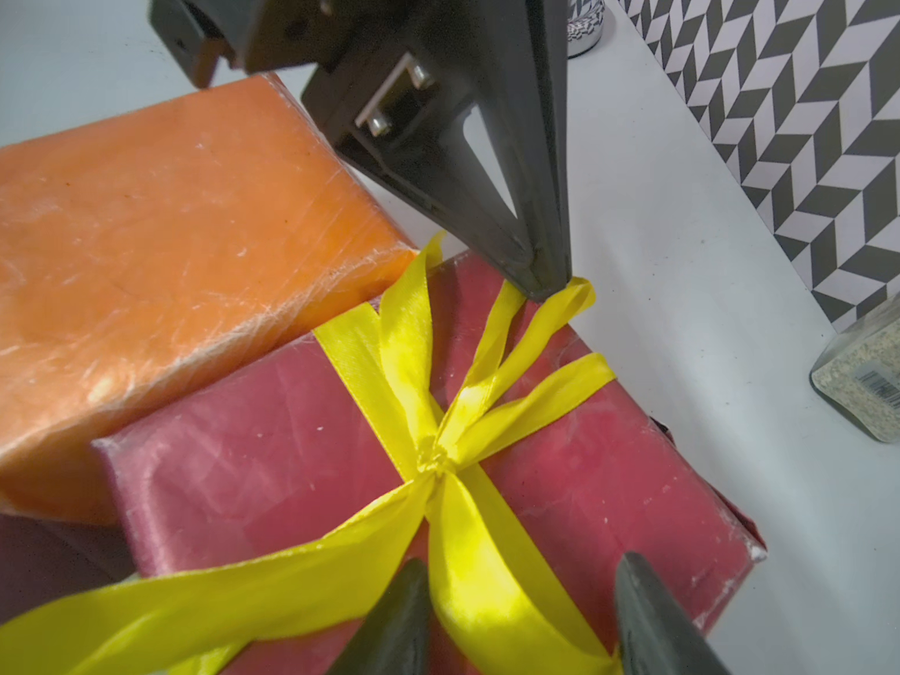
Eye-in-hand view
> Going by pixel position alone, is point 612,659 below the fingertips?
Yes.
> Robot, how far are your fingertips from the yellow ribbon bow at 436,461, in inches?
1.1 in.
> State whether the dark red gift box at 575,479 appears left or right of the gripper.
Right.
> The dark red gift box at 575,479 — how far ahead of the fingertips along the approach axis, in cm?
2.3 cm.
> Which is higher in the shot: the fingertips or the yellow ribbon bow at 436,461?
The yellow ribbon bow at 436,461.
